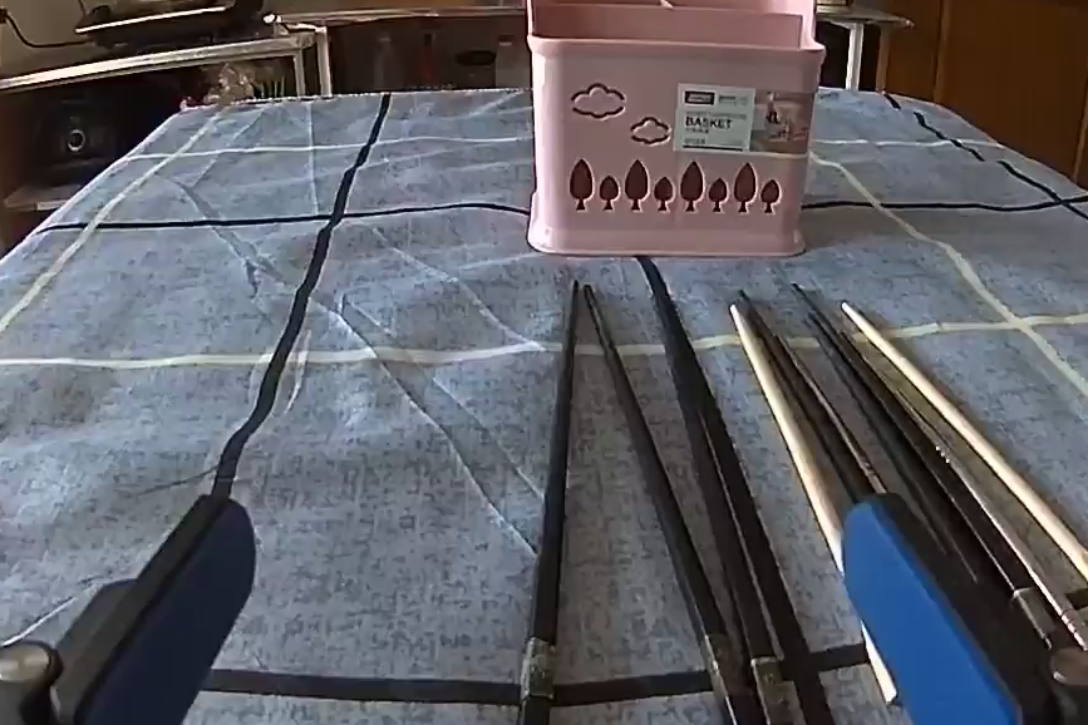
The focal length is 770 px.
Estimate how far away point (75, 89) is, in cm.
132.4
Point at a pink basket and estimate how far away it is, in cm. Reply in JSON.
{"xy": [669, 83], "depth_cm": 35.4}
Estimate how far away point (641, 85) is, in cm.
35.5
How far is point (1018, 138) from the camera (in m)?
1.565
